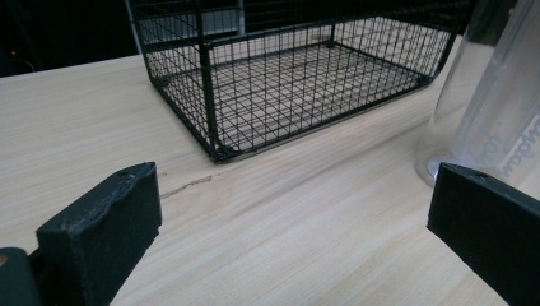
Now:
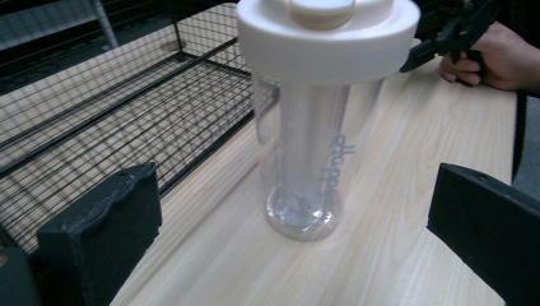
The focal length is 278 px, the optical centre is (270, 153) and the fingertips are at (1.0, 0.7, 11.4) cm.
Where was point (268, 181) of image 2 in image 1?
[425, 144]
